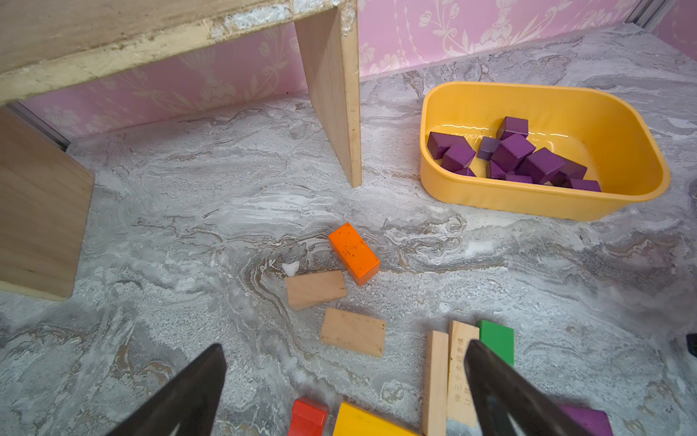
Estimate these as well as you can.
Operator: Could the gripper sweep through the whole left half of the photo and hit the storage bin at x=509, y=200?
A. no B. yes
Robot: A
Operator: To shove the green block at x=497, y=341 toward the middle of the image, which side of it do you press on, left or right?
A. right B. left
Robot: A
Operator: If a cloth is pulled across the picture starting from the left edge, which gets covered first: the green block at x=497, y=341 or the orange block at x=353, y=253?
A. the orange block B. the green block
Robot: A
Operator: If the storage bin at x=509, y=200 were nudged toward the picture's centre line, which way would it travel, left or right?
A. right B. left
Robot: B
